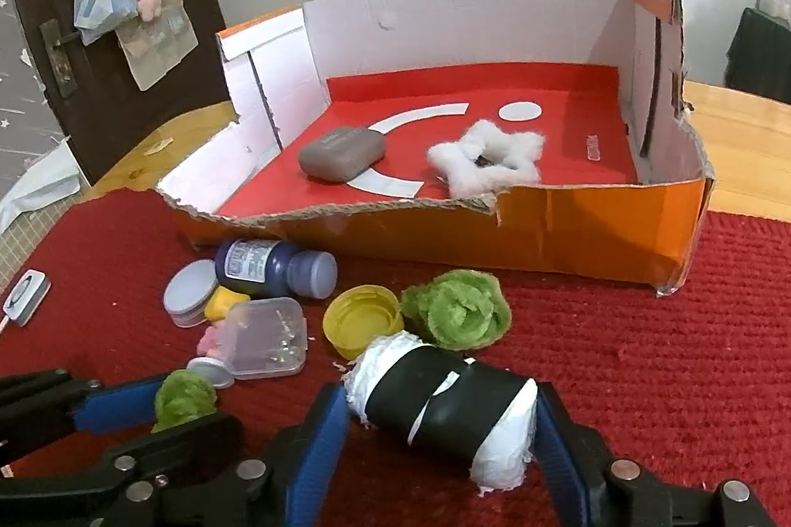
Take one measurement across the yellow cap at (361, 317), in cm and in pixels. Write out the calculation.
Physical size ≈ 3.1 cm
Opposite edges: (327, 338), (396, 297)
Size in the image = √((396 - 327)² + (338 - 297)²) = 80 px
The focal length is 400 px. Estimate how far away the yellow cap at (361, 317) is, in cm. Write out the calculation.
Depth = focal length · physical size / size in the image = 400 · 3.1 / 80 = 15.5 cm
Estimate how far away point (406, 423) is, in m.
0.11
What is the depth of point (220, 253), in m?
0.17
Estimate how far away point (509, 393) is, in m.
0.10
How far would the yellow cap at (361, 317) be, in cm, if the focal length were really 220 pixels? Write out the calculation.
Depth = focal length · physical size / size in the image = 220 · 3.1 / 80 = 8.5 cm
